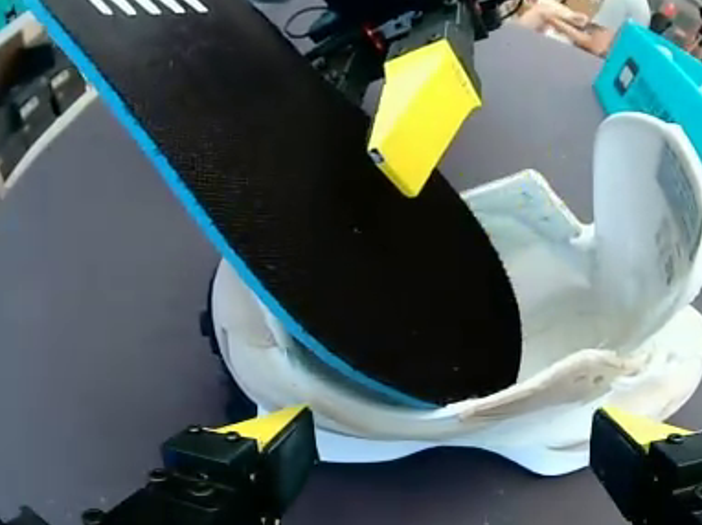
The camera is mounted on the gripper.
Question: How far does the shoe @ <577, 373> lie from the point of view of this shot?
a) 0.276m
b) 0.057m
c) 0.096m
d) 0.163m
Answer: c) 0.096m

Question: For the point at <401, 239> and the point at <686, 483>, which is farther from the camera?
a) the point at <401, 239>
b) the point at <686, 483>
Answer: a) the point at <401, 239>

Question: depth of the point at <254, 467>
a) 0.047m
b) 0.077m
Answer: b) 0.077m

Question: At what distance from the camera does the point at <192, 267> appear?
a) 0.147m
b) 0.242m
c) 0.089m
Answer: b) 0.242m

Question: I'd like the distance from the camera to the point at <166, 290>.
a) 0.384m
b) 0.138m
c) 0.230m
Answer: c) 0.230m

